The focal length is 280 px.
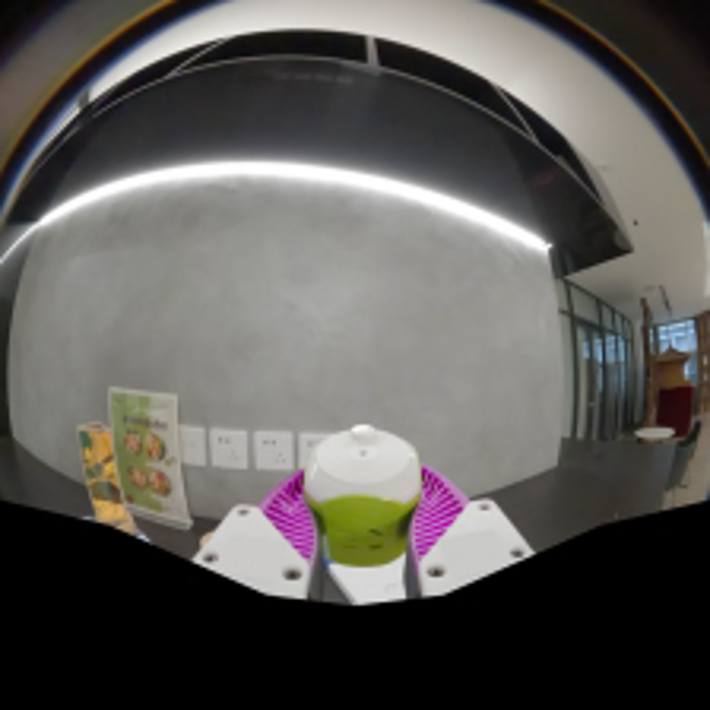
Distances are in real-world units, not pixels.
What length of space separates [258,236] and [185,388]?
0.412 meters

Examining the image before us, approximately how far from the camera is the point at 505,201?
0.742 meters

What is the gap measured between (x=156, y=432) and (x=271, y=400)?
279 millimetres

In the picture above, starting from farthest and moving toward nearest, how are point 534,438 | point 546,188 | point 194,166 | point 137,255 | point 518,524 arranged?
point 534,438 → point 546,188 → point 194,166 → point 137,255 → point 518,524

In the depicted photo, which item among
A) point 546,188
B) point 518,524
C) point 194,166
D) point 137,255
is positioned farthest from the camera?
point 546,188

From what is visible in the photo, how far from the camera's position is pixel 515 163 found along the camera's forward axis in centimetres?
55.2

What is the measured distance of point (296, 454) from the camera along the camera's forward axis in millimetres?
590

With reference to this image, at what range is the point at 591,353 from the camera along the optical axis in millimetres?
3665

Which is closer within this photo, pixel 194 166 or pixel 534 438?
pixel 194 166

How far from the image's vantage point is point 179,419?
52.7 centimetres

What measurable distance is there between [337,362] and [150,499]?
0.577 m

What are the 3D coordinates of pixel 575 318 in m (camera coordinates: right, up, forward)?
(3.788, 0.616, 3.612)

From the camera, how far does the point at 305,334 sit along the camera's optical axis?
2.079 ft

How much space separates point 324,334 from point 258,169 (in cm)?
54.7

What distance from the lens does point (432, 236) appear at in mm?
774

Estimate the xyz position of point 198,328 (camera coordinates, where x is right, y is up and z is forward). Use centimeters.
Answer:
(-36.4, 6.1, 56.7)

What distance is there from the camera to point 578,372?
349.8 centimetres

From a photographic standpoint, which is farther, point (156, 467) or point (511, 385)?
point (511, 385)

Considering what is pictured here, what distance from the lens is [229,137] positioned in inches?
19.86

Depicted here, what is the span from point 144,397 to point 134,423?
0.068m

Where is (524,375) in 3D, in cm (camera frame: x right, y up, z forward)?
(57.3, -7.2, 81.4)

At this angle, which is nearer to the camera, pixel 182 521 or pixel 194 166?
pixel 182 521

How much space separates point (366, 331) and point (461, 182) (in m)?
0.567
